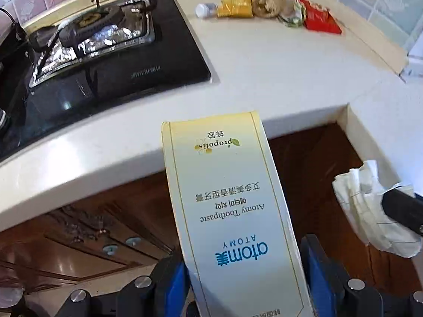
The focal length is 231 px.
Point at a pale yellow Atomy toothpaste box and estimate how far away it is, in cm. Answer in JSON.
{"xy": [236, 227], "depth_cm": 9.8}
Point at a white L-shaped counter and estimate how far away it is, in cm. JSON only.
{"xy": [323, 85], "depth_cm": 27.0}
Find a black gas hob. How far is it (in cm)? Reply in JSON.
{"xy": [98, 51], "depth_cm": 24.4}
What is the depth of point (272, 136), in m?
0.266
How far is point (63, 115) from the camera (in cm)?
20.6
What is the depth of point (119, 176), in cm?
21.2
